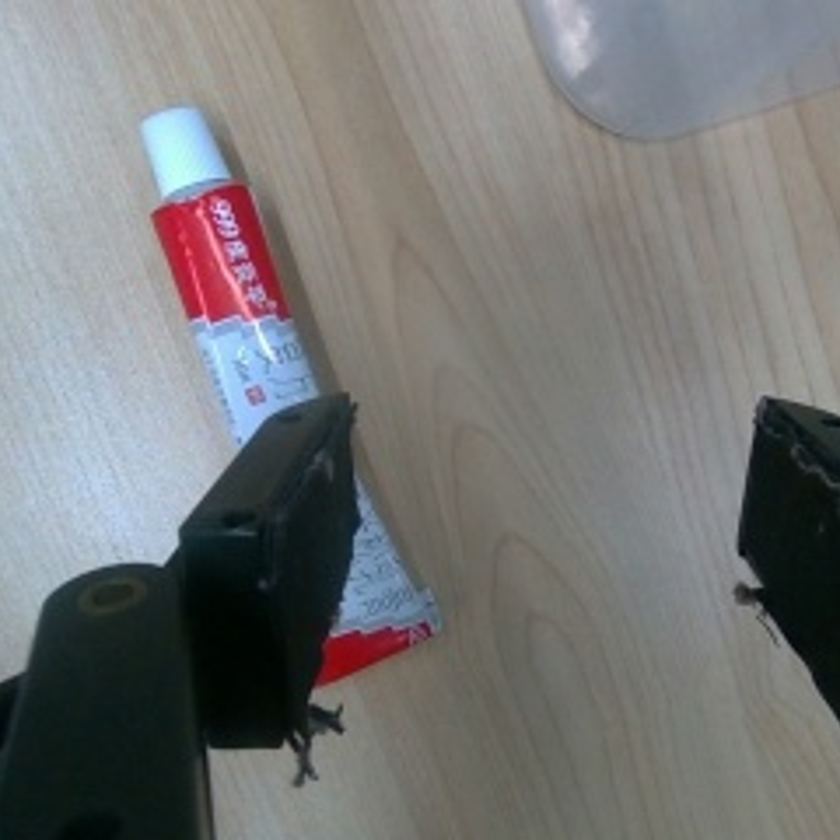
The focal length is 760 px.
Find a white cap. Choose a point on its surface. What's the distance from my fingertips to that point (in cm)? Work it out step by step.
Where the fingertips would meet: at (535, 463), depth: about 11.2 cm
White cap: at (187, 148), depth: about 15.5 cm
Forward = object depth - fingertip depth = 15.5 - 11.2 = 4.3 cm
Right of the fingertips: about -6.8 cm
Down from the fingertips: about -6.2 cm
Total distance = sqrt(forward^2 + right^2 + down^2) = sqrt(4.3^2 + (-6.8)^2 + (-6.2)^2) = 10.2 cm
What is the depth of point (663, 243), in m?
0.194
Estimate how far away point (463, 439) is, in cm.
18.7
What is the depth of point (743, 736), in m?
0.206
